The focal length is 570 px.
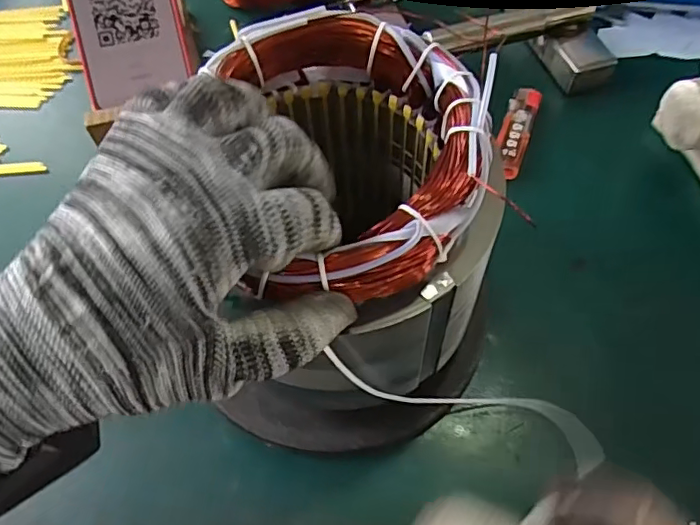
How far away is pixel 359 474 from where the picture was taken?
0.34 meters

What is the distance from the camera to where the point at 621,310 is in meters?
0.38

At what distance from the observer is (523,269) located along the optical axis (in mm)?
411

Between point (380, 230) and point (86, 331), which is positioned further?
point (380, 230)

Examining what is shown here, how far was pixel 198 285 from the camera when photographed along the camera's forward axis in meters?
0.17

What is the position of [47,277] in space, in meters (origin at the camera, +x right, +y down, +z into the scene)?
(-0.091, 0.005, 0.170)

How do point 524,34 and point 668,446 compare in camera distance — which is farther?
point 524,34

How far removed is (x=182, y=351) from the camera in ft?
0.58

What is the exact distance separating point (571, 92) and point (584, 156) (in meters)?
0.06

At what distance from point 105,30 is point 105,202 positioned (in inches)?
13.18

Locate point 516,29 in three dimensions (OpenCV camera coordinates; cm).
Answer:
(13.2, -18.5, 46.4)

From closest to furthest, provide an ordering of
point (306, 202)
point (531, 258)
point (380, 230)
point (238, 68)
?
point (306, 202) < point (380, 230) < point (238, 68) < point (531, 258)

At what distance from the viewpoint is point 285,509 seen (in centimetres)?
33.0

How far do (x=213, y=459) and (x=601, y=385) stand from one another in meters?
0.24

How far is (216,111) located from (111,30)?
1.064 ft

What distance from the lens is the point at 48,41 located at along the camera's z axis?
1.764 feet

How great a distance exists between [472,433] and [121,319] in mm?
243

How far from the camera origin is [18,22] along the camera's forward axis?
556 mm

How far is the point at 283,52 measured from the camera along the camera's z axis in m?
0.27

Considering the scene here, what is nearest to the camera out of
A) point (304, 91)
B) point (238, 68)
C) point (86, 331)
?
point (86, 331)

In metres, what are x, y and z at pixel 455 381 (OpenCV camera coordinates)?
(0.064, 0.072, 0.347)

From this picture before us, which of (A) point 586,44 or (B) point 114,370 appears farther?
(A) point 586,44

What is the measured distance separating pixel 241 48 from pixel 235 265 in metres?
0.13
